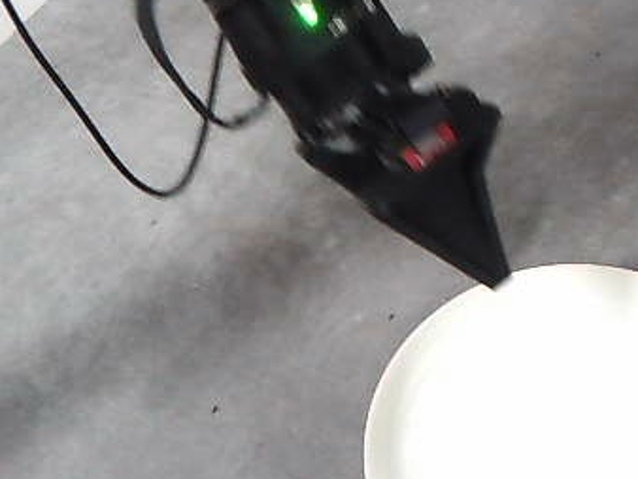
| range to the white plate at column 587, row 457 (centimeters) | 40.9 |
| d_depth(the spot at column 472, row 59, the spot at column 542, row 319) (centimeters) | 16.2 |
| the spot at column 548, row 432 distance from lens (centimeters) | 42.2 |
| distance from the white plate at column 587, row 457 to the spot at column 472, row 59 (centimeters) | 31.4 |
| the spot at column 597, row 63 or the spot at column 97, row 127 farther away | spot at column 97, row 127 |
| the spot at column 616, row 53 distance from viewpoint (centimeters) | 57.0 |
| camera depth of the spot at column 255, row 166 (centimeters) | 62.4 |
